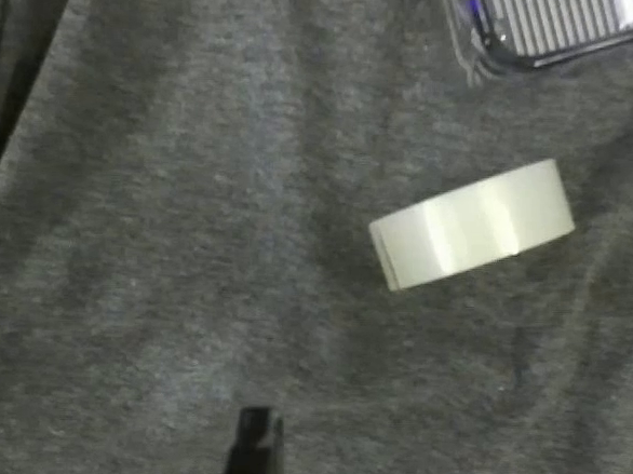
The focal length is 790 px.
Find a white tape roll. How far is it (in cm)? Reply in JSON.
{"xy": [473, 226], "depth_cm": 21.0}
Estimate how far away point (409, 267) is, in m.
0.221
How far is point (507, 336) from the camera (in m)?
0.247
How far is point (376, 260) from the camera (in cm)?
24.1
